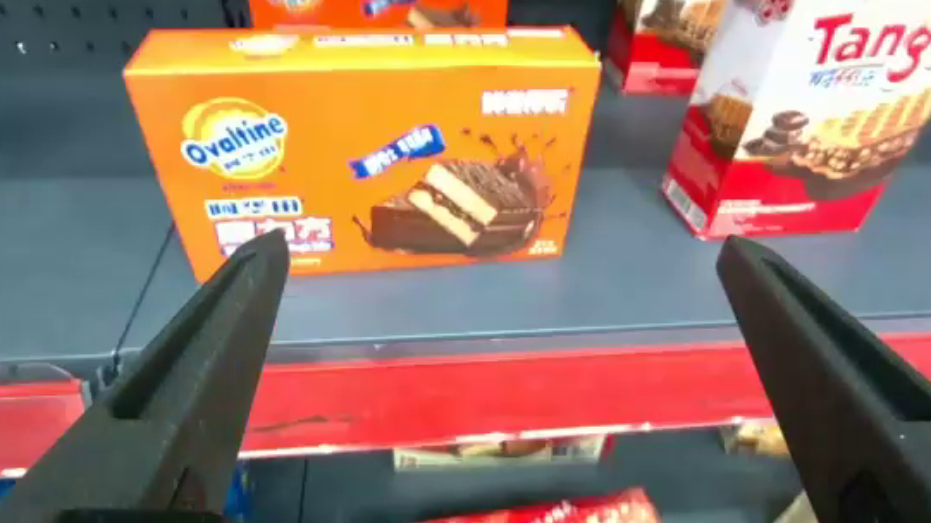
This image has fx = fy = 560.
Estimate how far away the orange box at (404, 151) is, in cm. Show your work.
Real span ~ 18.5 cm
Opposite edges: (151, 155), (581, 149)
Span in pixels = sqrt((581 - 151)**2 + (155 - 149)**2) = 430 px
Distance from the camera = focal length * real span / span in pixels = 560 * 18.5 / 430 = 24.1 cm
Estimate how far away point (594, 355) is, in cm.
25.3
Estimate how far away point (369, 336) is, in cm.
24.9
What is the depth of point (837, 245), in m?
0.314
